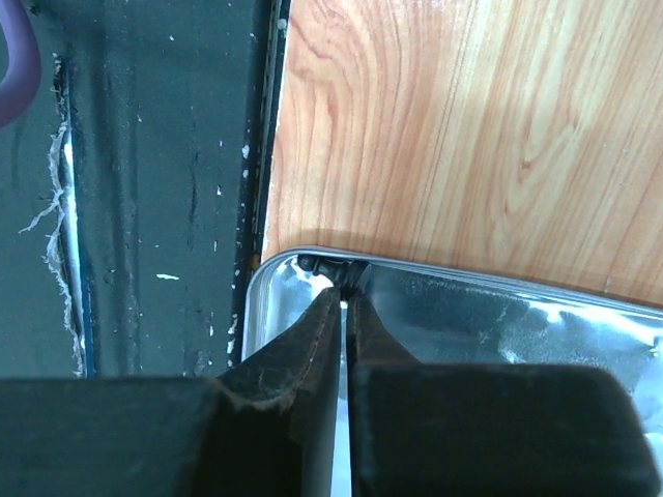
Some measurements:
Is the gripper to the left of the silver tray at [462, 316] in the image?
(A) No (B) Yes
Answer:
B
